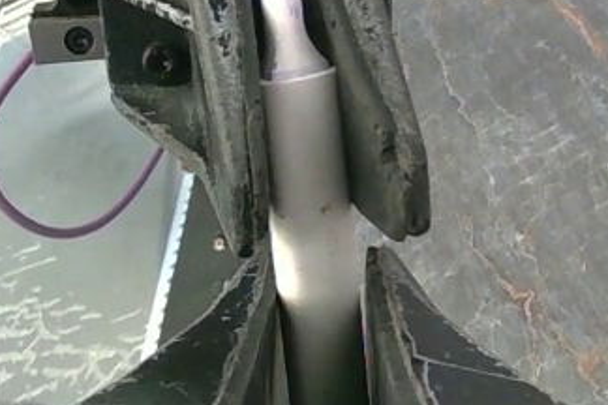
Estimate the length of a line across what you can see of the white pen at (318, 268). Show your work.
Physical size ≈ 1.3 cm
Edges: (274, 273), (361, 264)
Size in the image = √((361 − 274)² + (273 − 264)²) = 87 px
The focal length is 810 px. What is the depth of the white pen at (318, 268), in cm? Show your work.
Depth = focal length × physical size ÷ size in the image = 810 × 1.3 ÷ 87 = 12.1 cm
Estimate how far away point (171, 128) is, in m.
0.147
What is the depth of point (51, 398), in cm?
51.8
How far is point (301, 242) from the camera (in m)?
0.114
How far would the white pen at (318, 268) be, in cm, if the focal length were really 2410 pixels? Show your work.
Depth = focal length × physical size ÷ size in the image = 2410 × 1.3 ÷ 87 = 36.0 cm
